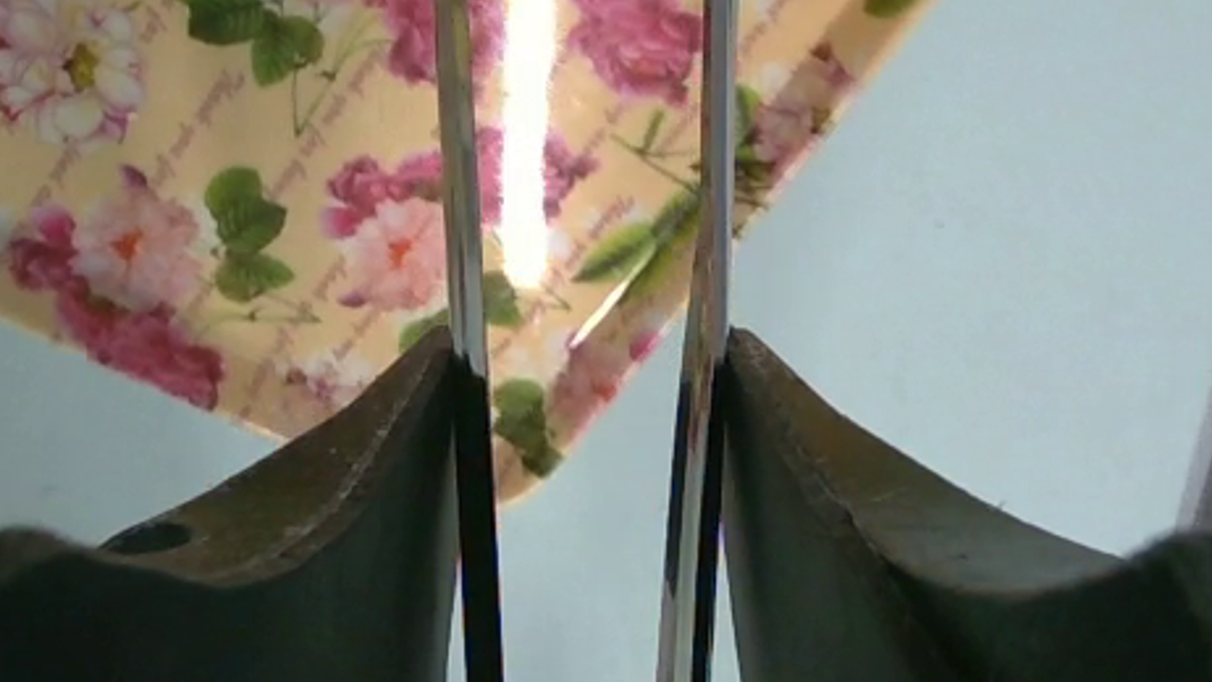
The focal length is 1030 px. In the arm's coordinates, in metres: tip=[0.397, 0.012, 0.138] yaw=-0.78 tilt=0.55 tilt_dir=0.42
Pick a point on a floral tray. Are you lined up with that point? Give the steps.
Floral tray: at (95, 59)
Where the gripper would land: (492, 131)
Offset right in the picture ~ -0.089 m
Offset up in the picture ~ 0.023 m
Picture right, in the arm's axes = (cos(yaw), sin(yaw)) = (cos(-0.78), sin(-0.78)) = (0.711, -0.703)
Picture up, in the arm's axes = (-sin(yaw), cos(yaw)) = (0.703, 0.711)
Move = offset right * picture right + offset up * picture up = -0.089 * (0.711, -0.703) + 0.023 * (0.703, 0.711) = (-0.047, 0.079) m
Goal = tip + move = (0.397, 0.012) + (-0.047, 0.079) = (0.350, 0.091) m
Distance to move = sqrt((-0.047)**2 + 0.079**2) = 0.092 m
Lined up (within 0.02 m)? 0.092 >= 0.02, so no
